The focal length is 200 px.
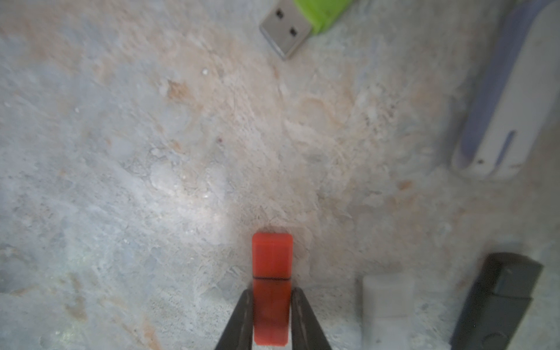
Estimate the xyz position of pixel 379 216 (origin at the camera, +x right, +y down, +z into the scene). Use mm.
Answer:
(46, 13, 84)

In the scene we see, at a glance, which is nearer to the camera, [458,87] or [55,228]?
[458,87]

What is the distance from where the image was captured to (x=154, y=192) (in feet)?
0.281

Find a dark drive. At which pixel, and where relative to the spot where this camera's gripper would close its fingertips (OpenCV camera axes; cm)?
(496, 303), offset (9.5, -0.4, -1.2)

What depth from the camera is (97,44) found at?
7.1 cm

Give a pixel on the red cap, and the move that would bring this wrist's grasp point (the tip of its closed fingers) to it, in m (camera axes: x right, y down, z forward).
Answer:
(271,254), offset (-0.001, -0.024, -0.013)

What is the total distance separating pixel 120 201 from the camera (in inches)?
3.45

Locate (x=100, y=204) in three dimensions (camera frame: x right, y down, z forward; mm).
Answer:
(-77, 8, 88)

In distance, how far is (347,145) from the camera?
7.6 centimetres

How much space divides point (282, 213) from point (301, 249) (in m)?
0.019

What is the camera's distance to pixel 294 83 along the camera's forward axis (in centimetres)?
7.1

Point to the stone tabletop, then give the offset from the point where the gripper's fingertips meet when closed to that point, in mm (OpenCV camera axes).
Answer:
(136, 158), offset (-57, -61, -13)

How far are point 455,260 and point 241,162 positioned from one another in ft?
0.336

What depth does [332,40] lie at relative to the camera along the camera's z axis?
0.219 ft

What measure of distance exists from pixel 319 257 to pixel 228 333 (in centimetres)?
4.7

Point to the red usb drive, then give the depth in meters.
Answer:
(271, 309), 0.086 meters

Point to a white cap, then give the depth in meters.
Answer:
[388,305], 0.095 meters

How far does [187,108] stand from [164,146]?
0.017 m

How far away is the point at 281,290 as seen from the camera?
8.5 cm

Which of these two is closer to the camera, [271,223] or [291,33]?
[291,33]

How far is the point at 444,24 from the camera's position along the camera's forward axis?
6.4 centimetres
